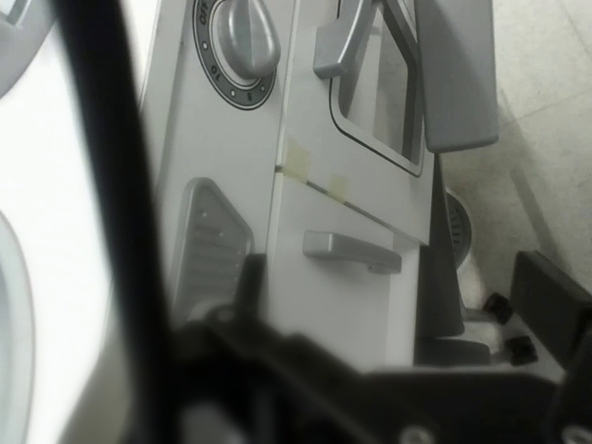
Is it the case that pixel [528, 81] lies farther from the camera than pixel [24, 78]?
yes
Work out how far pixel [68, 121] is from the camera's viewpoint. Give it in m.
0.177m
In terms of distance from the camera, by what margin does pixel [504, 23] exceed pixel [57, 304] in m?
0.874m
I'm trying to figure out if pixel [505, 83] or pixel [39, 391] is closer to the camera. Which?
pixel [39, 391]
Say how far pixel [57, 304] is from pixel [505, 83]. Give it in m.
1.063m
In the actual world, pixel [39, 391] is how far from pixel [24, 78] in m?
0.132m
